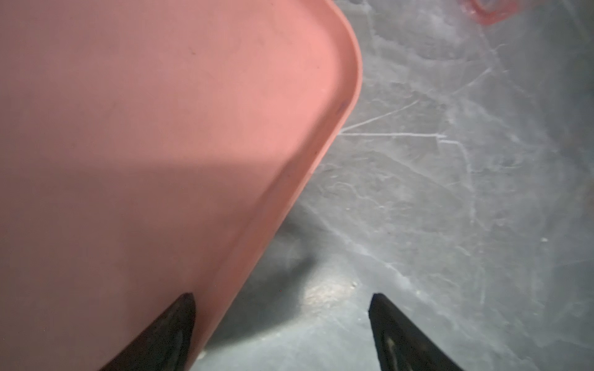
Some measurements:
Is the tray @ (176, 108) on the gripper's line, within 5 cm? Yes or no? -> No.
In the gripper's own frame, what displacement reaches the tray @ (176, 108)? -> 4.9 cm left, 7.5 cm up, 4.1 cm forward.
